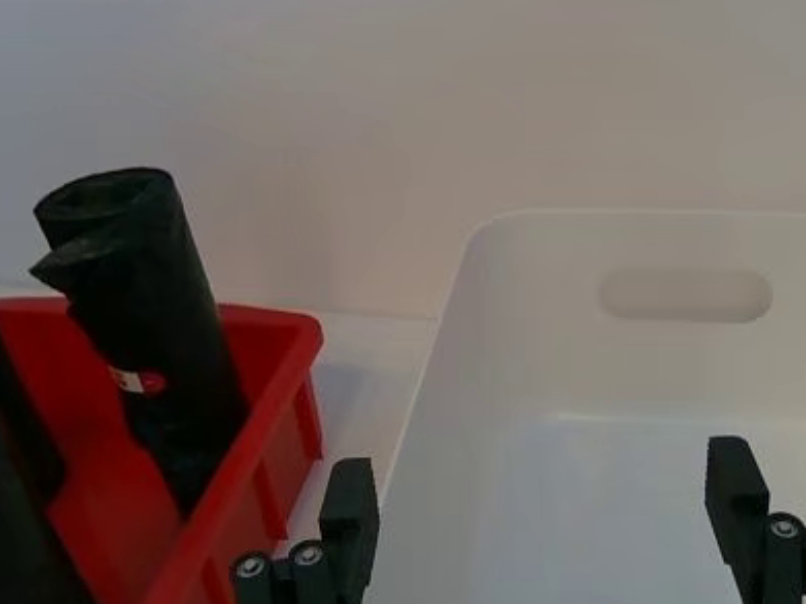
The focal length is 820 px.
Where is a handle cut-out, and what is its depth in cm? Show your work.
Location: (687, 295)
Edge pixels: (598, 294), (771, 294)
Size in pixels = 771 - 598 = 173 px
Physical size ≈ 7.7 cm
Distance from the camera = focal length × physical size / size in pixels = 820 × 7.7 / 173 = 36.5 cm
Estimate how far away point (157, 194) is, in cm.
28.7
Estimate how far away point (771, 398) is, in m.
0.385
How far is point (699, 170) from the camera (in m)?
0.412
